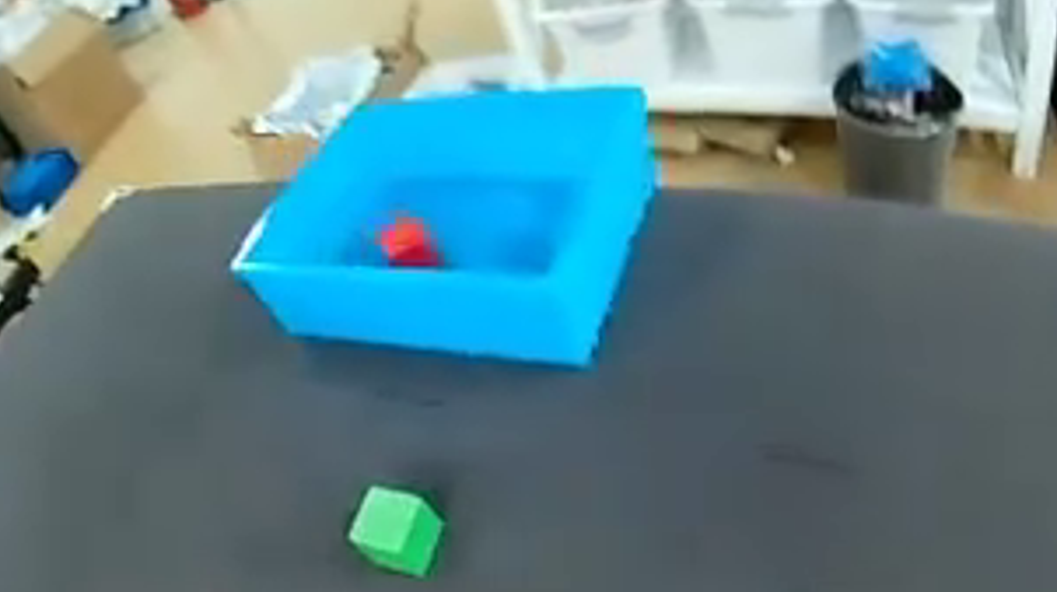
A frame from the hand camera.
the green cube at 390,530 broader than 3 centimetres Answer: Yes
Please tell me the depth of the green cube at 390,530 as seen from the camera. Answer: 334 millimetres
